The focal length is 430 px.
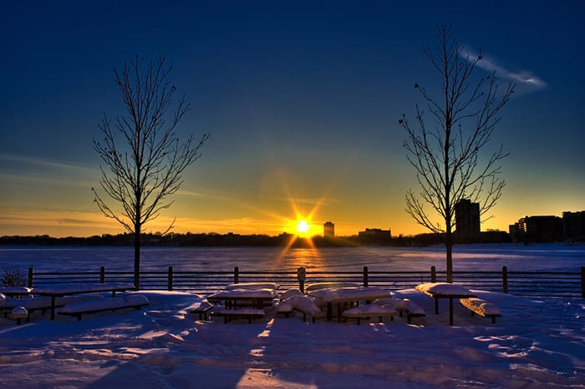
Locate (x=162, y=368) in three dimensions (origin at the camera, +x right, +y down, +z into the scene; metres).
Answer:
(-2.10, 2.82, 7.00)

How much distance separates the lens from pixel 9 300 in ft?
38.5

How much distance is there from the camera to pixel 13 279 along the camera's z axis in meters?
19.6

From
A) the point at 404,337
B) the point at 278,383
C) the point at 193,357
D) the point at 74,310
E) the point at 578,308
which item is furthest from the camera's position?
the point at 578,308

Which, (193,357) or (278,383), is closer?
(278,383)

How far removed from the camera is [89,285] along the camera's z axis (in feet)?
43.3

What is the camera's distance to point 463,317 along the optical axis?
11.5m

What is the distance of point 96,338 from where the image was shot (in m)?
8.97

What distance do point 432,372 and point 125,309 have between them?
9.24 metres

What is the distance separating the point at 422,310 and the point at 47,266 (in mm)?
50620

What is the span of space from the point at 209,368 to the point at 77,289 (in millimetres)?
6628

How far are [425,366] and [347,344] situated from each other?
1908 mm

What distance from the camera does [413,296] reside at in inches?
555

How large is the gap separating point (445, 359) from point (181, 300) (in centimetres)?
922

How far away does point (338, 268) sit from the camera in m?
51.1

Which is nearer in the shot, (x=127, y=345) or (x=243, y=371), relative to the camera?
(x=243, y=371)

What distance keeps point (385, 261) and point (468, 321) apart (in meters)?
56.3

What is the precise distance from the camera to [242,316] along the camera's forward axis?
10688 millimetres

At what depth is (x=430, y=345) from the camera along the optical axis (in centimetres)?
838

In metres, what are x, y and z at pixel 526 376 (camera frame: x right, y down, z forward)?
(3.55, 2.75, 6.54)

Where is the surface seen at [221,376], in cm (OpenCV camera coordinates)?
(-110, 279, 663)

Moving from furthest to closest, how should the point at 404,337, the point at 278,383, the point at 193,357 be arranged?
the point at 404,337
the point at 193,357
the point at 278,383
